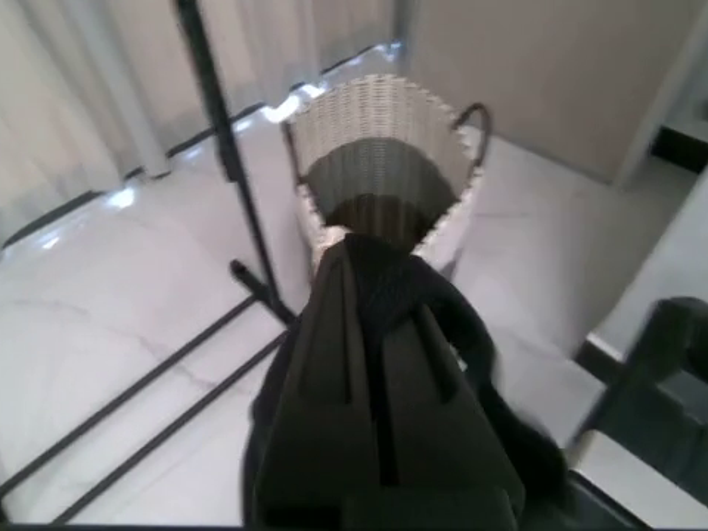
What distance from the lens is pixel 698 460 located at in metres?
0.470

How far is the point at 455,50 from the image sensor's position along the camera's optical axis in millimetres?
1546

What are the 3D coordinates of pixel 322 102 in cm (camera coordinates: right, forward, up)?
(-6.5, 97.2, 33.3)

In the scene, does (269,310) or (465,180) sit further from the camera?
(269,310)

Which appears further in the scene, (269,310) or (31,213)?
(31,213)

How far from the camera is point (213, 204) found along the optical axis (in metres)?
1.440

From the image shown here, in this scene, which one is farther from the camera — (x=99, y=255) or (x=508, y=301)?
(x=99, y=255)

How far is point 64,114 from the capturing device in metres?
1.264

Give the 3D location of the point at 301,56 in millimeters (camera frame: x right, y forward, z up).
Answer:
(-188, 1707, 752)

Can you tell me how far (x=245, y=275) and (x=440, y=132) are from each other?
591 mm

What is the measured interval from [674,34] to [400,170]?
0.692 m

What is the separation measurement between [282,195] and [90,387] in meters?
0.747

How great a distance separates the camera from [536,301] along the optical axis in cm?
117.8

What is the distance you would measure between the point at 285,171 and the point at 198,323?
597 millimetres

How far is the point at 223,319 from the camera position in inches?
45.48

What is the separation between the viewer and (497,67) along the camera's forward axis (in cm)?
147.6

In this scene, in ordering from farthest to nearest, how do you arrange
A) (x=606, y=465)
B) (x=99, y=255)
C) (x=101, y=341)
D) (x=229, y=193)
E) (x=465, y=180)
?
(x=229, y=193) → (x=99, y=255) → (x=101, y=341) → (x=465, y=180) → (x=606, y=465)

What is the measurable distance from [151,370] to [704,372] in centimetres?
100.7

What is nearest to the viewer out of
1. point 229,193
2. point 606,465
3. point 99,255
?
point 606,465

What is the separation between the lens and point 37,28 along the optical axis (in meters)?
1.098

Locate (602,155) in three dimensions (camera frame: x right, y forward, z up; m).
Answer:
(0.695, 1.386, 0.308)

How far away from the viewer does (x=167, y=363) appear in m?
1.085

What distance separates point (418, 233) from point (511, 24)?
694 millimetres
